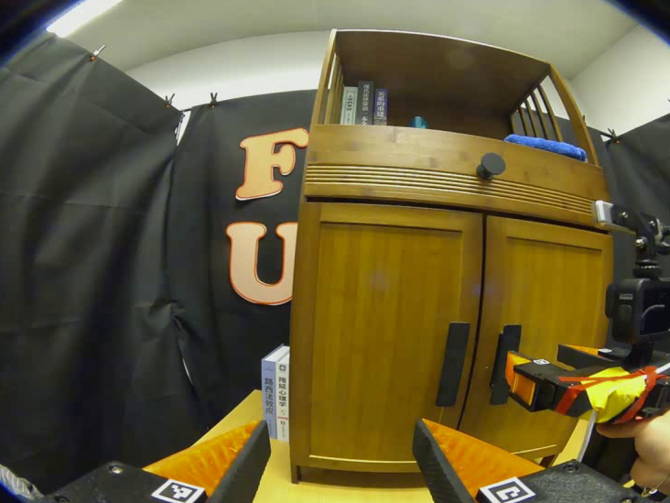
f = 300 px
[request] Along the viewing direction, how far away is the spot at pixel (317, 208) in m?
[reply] 0.432
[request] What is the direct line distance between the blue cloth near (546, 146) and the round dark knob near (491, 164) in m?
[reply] 0.192
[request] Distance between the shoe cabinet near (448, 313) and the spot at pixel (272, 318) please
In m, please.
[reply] 0.737
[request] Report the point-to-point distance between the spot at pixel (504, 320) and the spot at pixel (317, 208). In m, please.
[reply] 0.344
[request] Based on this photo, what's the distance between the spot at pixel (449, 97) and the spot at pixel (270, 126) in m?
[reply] 0.670
